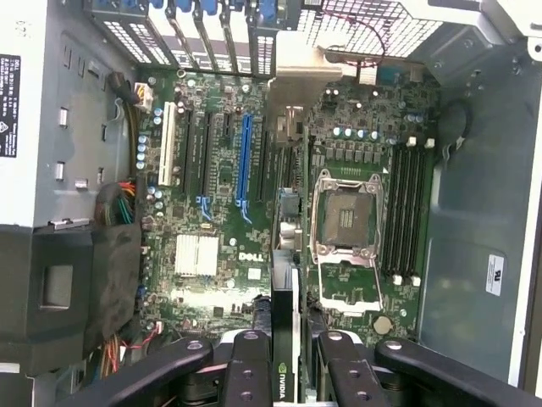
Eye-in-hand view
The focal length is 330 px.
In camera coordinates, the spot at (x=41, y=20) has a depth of 209 mm.
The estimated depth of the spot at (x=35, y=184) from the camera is 213 mm.
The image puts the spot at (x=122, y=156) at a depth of 337 mm.
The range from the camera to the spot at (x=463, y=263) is 299 mm.
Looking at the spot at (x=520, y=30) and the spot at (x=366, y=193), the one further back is the spot at (x=366, y=193).
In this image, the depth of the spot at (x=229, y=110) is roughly 356 mm.
